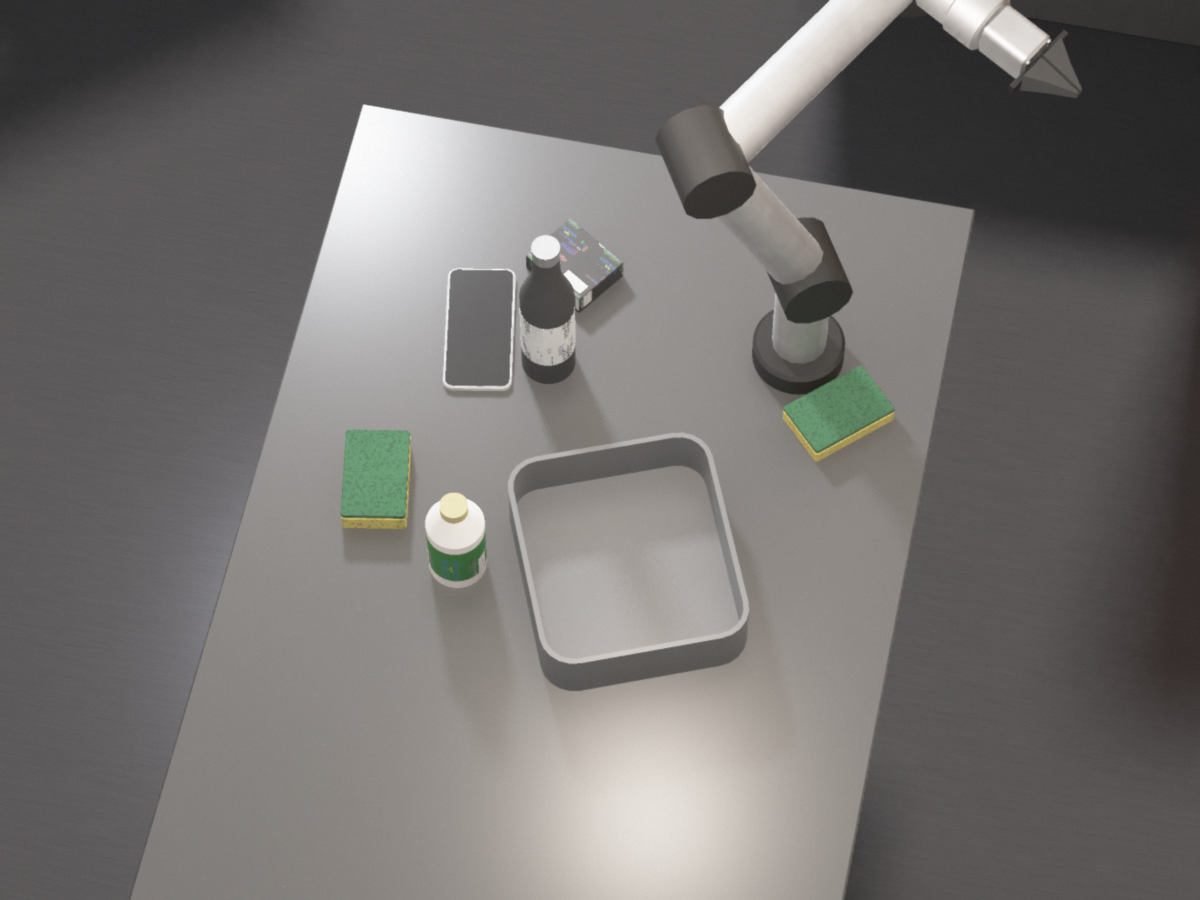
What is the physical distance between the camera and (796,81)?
3751 mm

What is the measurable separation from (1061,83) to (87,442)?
1.692 meters

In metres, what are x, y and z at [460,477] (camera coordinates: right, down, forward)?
(-0.152, 0.030, 4.035)

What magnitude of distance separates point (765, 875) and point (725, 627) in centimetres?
28.7

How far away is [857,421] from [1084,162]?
1301 mm

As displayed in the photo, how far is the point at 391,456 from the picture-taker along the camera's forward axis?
4.014 m

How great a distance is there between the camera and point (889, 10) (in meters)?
3.835

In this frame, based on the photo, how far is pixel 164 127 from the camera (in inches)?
206.80

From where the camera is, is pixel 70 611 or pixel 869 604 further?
pixel 70 611

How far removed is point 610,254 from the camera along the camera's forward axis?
13.598 feet

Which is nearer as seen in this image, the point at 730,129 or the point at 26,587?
the point at 730,129

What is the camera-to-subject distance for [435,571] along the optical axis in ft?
12.976

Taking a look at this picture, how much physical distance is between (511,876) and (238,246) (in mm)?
1587

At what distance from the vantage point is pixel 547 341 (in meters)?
4.015

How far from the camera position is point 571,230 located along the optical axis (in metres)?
4.161

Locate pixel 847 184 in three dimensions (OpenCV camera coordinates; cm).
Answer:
(34.8, -37.3, 520.2)
